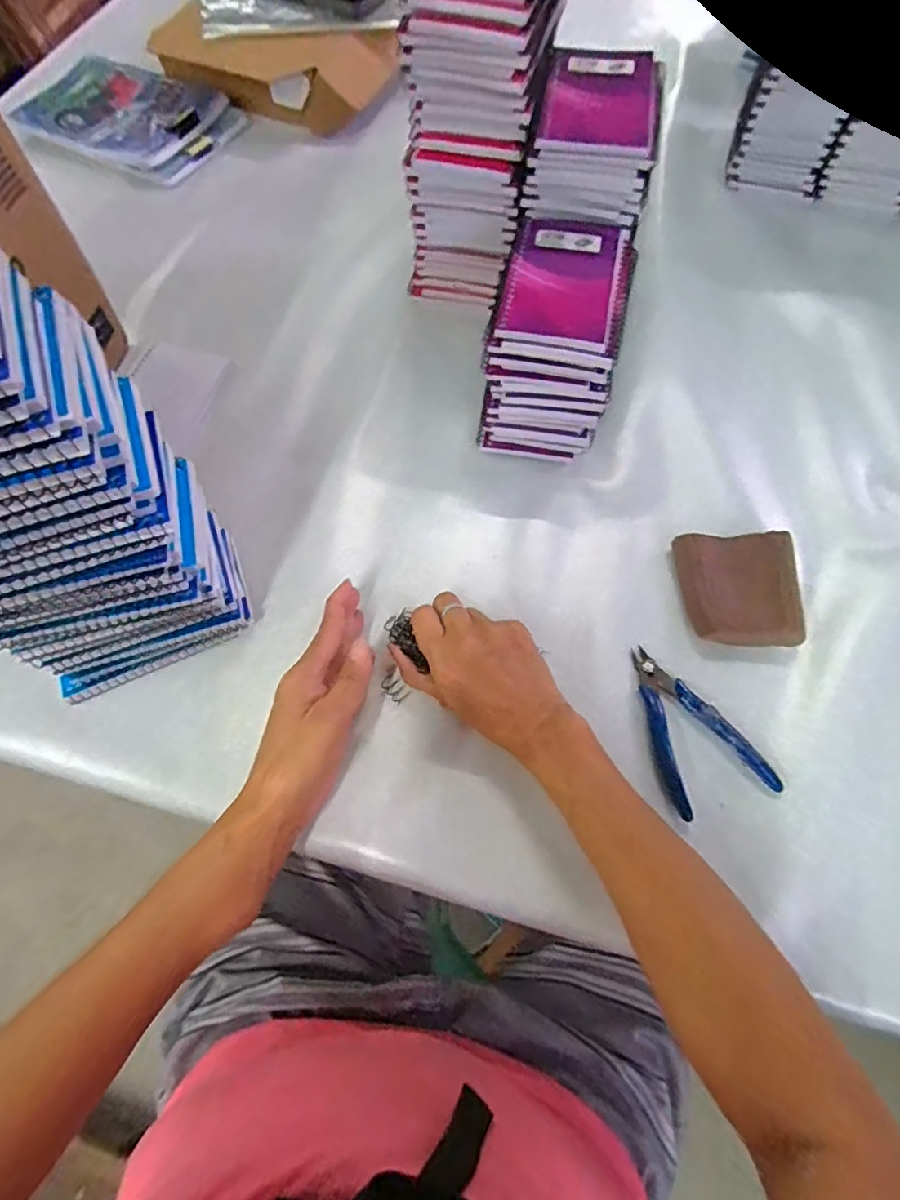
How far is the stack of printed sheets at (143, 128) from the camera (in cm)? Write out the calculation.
Opposite edges: (9, 113), (248, 124)
Real span parallel to the image plane ≈ 28.7 cm
Span in the image = √((248 - 9)² + (124 - 113)²) = 239 px
Focal length ≈ 570 px
Distance from the camera = focal length × real span / span in the image = 570 × 28.7 / 239 = 68.4 cm
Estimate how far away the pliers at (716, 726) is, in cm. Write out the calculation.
Opposite edges: (633, 649), (779, 796)
Real span parallel to the image plane ≈ 14.1 cm
Span in the image = √((779 - 633)² + (796 - 649)²) = 207 px
Distance from the camera = focal length × real span / span in the image = 570 × 14.1 / 207 = 38.8 cm
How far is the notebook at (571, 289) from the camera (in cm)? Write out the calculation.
Opposite edges: (577, 222), (552, 347)
Real span parallel to the image plane ≈ 9.8 cm
Span in the image = √((577 - 552)² + (347 - 222)²) = 127 px
Distance from the camera = focal length × real span / span in the image = 570 × 9.8 / 127 = 44.0 cm
